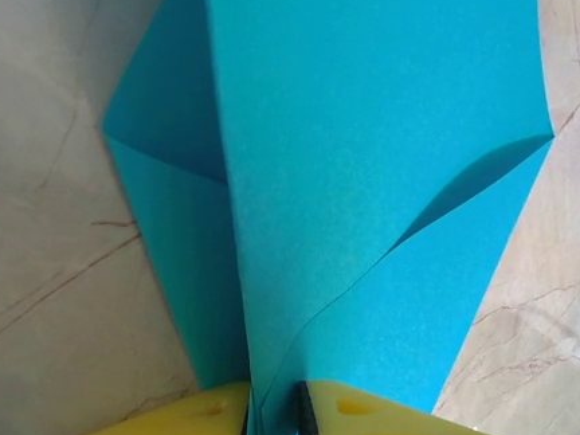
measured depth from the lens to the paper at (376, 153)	9 cm
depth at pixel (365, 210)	10 cm
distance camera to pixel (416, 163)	10 cm
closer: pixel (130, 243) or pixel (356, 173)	pixel (130, 243)
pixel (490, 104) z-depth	11 cm
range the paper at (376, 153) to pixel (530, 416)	17 cm
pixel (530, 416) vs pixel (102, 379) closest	pixel (102, 379)
